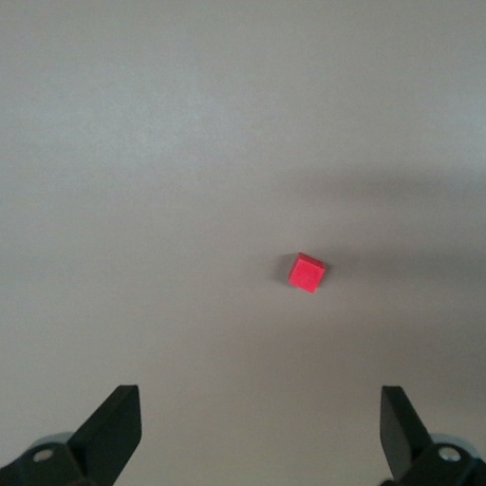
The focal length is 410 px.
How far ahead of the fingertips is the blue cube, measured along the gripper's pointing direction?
I can't tell, because I don't see any blue cube.

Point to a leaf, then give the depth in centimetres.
I can't spot any leaf.

